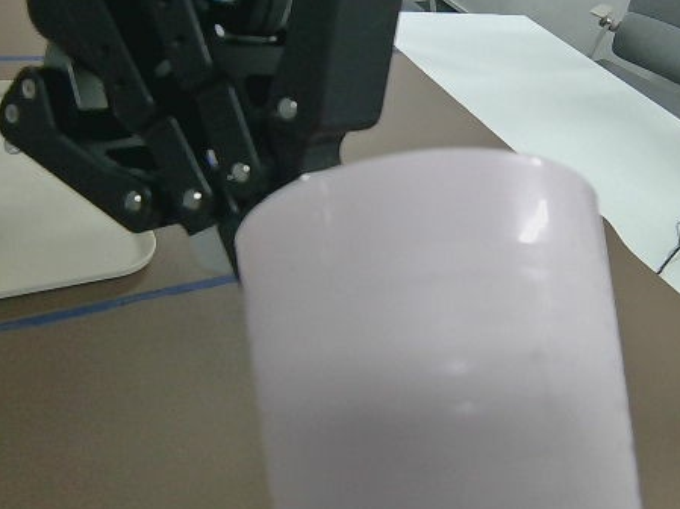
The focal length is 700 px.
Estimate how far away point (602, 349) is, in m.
0.13
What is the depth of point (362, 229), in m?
0.12
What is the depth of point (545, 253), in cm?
12.9
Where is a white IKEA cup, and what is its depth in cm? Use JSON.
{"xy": [433, 318], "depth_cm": 11.8}
